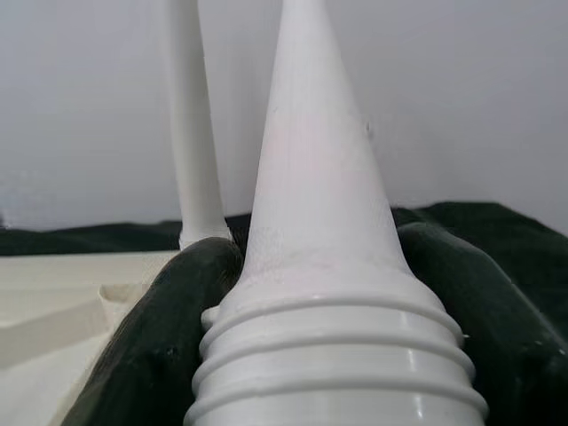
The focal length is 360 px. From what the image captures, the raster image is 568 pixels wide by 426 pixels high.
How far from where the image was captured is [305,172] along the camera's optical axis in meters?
0.075

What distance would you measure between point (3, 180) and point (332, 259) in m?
0.616

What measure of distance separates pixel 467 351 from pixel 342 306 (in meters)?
0.026

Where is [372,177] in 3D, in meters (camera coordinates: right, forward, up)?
(0.020, 0.080, 0.007)

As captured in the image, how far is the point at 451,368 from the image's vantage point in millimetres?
62

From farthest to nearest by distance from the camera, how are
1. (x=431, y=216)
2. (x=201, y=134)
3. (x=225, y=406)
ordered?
(x=431, y=216) > (x=201, y=134) > (x=225, y=406)

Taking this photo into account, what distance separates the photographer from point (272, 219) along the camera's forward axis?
7.2cm

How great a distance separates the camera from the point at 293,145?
8.0cm

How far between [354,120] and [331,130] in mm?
10

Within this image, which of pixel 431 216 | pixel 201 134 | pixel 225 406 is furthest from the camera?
pixel 431 216

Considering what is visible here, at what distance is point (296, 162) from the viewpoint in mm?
77

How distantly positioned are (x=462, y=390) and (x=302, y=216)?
41 millimetres

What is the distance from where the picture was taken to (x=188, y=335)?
6.2 cm

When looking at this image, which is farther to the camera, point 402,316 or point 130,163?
point 130,163

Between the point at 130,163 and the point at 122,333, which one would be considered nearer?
the point at 122,333

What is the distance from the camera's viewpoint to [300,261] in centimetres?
6.4

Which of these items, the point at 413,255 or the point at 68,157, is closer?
the point at 413,255

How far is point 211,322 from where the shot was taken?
63 millimetres

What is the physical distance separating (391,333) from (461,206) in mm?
496

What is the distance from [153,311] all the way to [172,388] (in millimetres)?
13

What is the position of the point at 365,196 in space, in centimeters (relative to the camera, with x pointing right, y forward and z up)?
(1.7, 7.4, 0.2)

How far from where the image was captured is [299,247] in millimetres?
65

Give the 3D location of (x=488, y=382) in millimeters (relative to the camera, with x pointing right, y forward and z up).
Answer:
(37, 64, -32)
